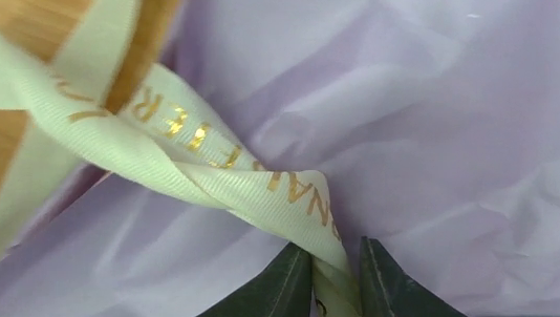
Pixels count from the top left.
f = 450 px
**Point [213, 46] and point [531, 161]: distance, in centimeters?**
12.5 cm

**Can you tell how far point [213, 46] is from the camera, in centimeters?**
17.3 cm

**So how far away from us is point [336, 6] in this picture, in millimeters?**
165 mm

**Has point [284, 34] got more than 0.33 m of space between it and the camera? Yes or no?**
No

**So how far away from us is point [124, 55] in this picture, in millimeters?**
184 mm

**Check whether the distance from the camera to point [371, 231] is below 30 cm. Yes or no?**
Yes

